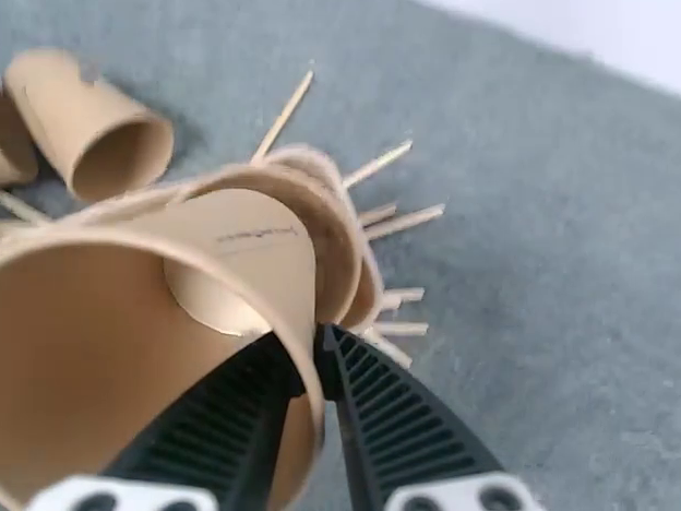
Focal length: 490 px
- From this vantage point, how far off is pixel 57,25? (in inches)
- ~15 inches.
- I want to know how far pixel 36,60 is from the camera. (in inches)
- ~12 inches.
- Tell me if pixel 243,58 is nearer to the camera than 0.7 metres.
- Yes.
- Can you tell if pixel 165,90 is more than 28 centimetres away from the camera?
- Yes.
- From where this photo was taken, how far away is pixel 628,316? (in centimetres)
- ~38 centimetres.
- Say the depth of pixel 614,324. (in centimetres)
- ~38 centimetres.
